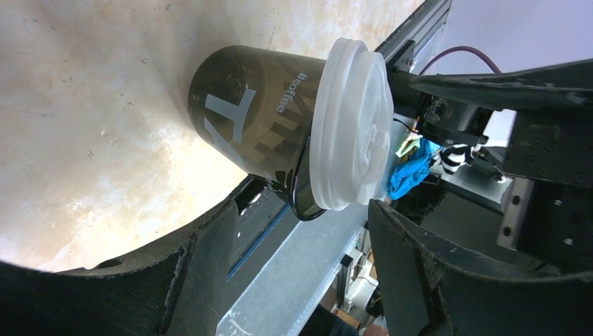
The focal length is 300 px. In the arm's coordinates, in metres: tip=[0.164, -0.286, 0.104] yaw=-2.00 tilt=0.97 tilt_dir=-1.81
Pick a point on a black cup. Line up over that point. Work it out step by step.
Black cup: at (254, 87)
Going straight down, the gripper lands at: (301, 207)
Offset right in the image: about 0.016 m, ignoring height (the point only appears left of the landing spot because of the viewpoint)
Offset up in the image: about 0.047 m
Image right, in the arm's axes = (cos(yaw), sin(yaw)) = (cos(-2.00), sin(-2.00)) = (-0.416, -0.909)
Image up, in the arm's axes = (-sin(yaw), cos(yaw)) = (0.909, -0.416)
Move = offset right * image right + offset up * image up = 0.016 * (-0.416, -0.909) + 0.047 * (0.909, -0.416) = (0.036, -0.034) m
Target = tip + move = (0.164, -0.286) + (0.036, -0.034) = (0.200, -0.320) m
Distance to move = sqrt(0.036^2 + (-0.034)^2) = 0.050 m
Lined up already (within 0.02 m)? 0.050 >= 0.02, so no
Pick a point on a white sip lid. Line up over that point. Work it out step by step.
White sip lid: at (352, 115)
Going straight down, the gripper lands at: (301, 207)
Offset right in the image: about 0.016 m
Offset up in the image: about 0.048 m
Image right, in the arm's axes = (cos(yaw), sin(yaw)) = (cos(-2.00), sin(-2.00)) = (-0.416, -0.909)
Image up, in the arm's axes = (-sin(yaw), cos(yaw)) = (0.909, -0.416)
Move = offset right * image right + offset up * image up = 0.016 * (-0.416, -0.909) + 0.048 * (0.909, -0.416) = (0.037, -0.035) m
Target = tip + move = (0.164, -0.286) + (0.037, -0.035) = (0.201, -0.321) m
Distance to move = sqrt(0.037^2 + (-0.035)^2) = 0.051 m
Lined up already (within 0.02 m)? 0.051 >= 0.02, so no
